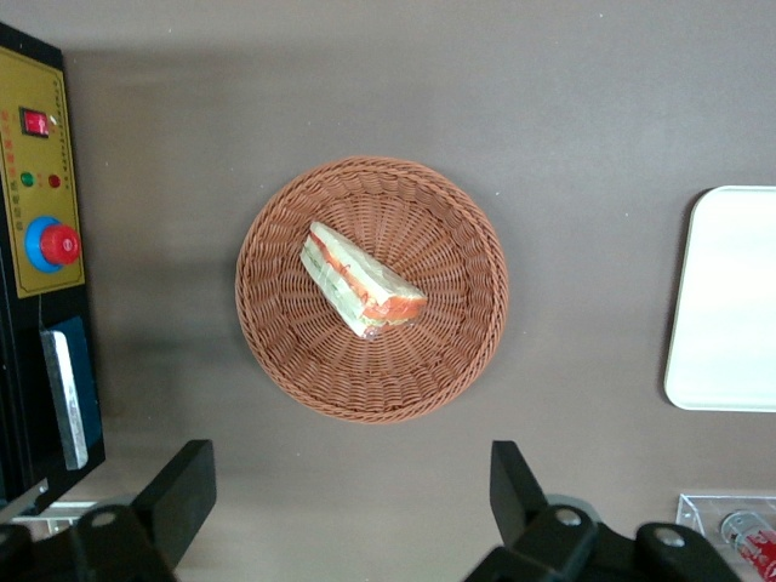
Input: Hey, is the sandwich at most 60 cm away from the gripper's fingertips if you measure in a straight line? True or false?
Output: true
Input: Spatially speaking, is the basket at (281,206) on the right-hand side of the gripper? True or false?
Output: false
